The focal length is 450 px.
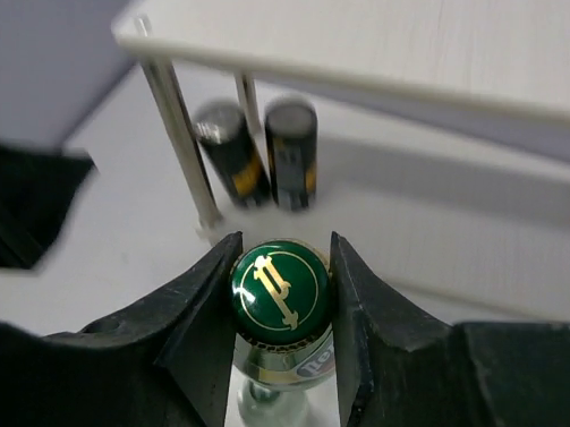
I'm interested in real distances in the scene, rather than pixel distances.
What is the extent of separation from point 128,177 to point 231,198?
0.23 meters

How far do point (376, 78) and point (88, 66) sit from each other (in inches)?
25.07

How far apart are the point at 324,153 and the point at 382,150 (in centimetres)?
8.1

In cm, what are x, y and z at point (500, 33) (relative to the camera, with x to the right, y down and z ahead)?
(15.4, -12.9, 30.4)

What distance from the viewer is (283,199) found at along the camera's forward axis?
0.55m

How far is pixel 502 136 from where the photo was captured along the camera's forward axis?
2.189 ft

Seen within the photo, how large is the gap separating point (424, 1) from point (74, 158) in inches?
10.78

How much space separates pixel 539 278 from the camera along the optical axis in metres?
0.50

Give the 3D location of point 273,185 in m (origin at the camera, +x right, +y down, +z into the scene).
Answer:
(-0.013, -0.034, 0.533)

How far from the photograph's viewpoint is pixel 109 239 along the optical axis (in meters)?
0.64

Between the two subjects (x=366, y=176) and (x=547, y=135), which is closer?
(x=366, y=176)

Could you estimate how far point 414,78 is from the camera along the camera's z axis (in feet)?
0.94

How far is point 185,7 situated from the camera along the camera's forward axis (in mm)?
342

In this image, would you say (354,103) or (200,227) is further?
(354,103)

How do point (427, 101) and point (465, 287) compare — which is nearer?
point (427, 101)

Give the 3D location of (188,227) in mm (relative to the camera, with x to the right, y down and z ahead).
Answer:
(-137, 19, 641)

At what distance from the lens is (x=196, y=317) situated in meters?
0.08

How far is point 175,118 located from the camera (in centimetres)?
40.8

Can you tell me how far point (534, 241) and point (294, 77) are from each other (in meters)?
0.39

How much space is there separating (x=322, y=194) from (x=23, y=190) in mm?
395

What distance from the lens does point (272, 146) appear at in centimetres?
47.1

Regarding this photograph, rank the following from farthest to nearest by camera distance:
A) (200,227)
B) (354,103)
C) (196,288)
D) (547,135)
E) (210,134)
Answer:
(354,103)
(547,135)
(200,227)
(210,134)
(196,288)

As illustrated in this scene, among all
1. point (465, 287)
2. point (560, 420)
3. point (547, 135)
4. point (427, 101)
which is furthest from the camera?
point (547, 135)
